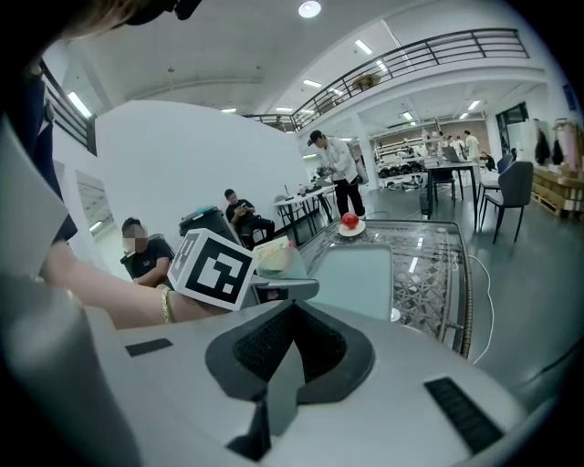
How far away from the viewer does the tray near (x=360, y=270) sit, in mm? It's roughly 384 mm from the lens.
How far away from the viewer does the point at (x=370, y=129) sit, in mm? It's roughly 3593 mm from the lens.
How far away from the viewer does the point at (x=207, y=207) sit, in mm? It's roughly 1513 mm from the lens.
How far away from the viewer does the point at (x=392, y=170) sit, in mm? It's roughly 3132 mm from the lens.
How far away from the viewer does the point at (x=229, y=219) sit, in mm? It's roughly 2206 mm from the lens.
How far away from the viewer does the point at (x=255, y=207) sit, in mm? It's roughly 2531 mm from the lens.
